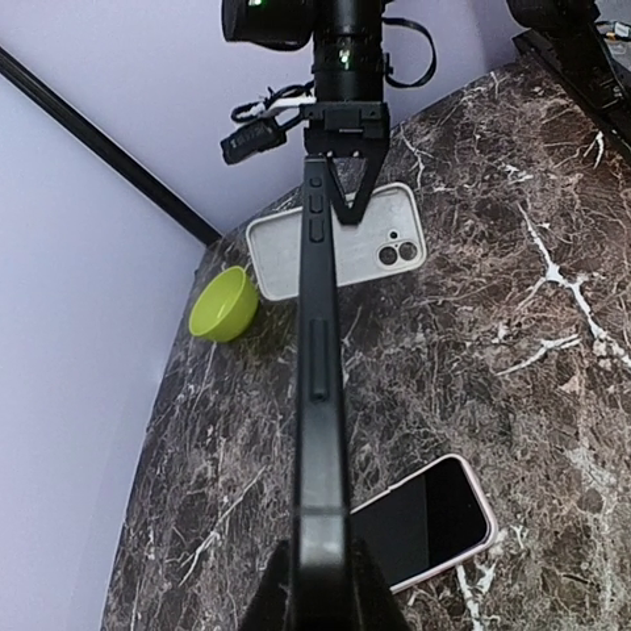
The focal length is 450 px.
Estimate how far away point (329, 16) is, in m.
0.290
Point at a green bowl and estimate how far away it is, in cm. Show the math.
Location: (232, 316)
Edges: (210, 339), (244, 271)
Size in the image = sqrt((244 - 210)**2 + (339 - 271)**2) = 76 px
Real size ~ 10.5 cm
Distance = focal length * real size / size in the image = 450 * 10.5 / 76 = 62.2 cm
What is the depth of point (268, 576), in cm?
7.4
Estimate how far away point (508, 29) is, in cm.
57.8
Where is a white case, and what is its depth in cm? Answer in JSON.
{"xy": [392, 217], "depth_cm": 37.3}
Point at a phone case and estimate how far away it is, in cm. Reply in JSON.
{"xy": [488, 542], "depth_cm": 24.6}
